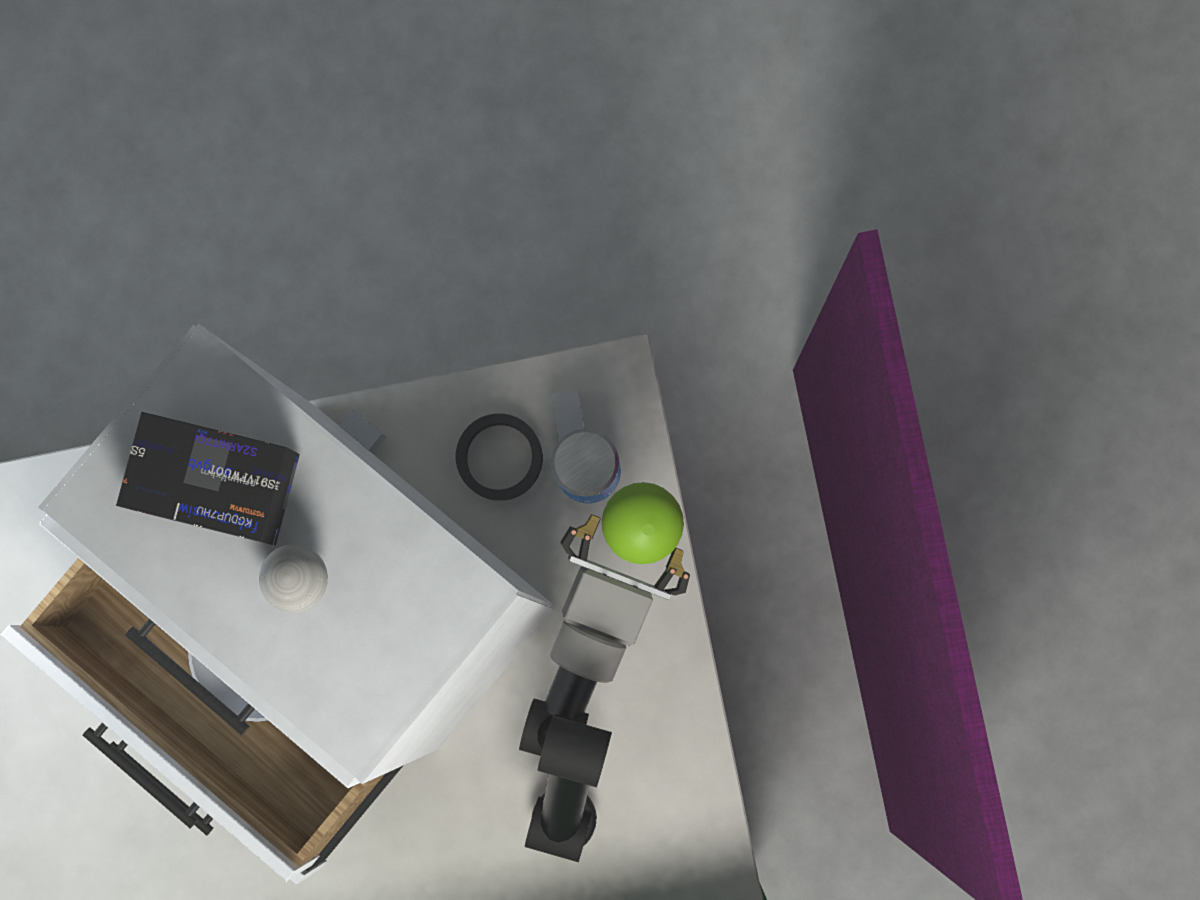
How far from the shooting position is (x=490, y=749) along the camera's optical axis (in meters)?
2.165

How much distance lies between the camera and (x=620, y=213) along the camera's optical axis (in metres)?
2.895

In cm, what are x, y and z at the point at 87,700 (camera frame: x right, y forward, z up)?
(-47.3, 176.8, -23.1)

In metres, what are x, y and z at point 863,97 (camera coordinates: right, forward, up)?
(0.399, 2.902, 0.534)

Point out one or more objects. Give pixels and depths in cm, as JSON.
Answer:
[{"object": "can", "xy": [586, 466], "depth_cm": 208.4}, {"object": "ball", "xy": [293, 578], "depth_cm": 157.1}]

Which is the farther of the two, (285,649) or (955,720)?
(955,720)

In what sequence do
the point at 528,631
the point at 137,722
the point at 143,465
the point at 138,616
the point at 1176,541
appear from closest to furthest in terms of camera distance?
the point at 143,465 < the point at 137,722 < the point at 138,616 < the point at 528,631 < the point at 1176,541

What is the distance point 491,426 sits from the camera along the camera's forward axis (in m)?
2.202

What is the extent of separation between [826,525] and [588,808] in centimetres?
83.0

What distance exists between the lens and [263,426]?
1.641m

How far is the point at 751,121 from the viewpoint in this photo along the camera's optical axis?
9.526ft

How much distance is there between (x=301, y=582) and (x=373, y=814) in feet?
2.174

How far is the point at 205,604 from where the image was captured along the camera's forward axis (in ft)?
5.338

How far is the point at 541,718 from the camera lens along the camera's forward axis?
1945mm

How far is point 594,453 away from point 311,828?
0.504m

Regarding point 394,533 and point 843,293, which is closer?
point 394,533

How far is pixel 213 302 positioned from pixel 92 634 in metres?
1.079

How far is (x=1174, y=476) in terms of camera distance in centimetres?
282.8
